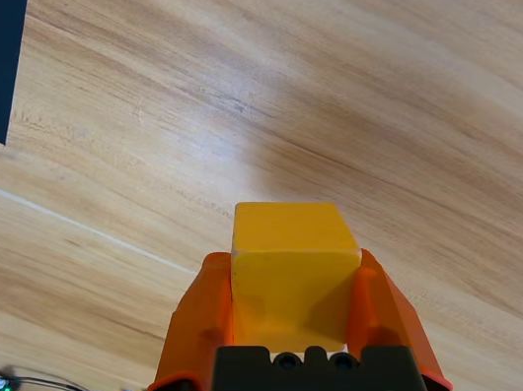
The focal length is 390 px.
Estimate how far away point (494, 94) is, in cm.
17.8
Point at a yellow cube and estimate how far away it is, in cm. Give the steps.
Position in the image: (296, 254)
Opposite edges: (232, 277), (353, 277)
Size in pixels = 353 - 232 = 121 px
Actual size ≈ 3.8 cm
Depth = focal length · actual size / size in pixels = 390 · 3.8 / 121 = 12.2 cm
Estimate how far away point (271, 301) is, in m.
0.13
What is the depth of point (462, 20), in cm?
16.5
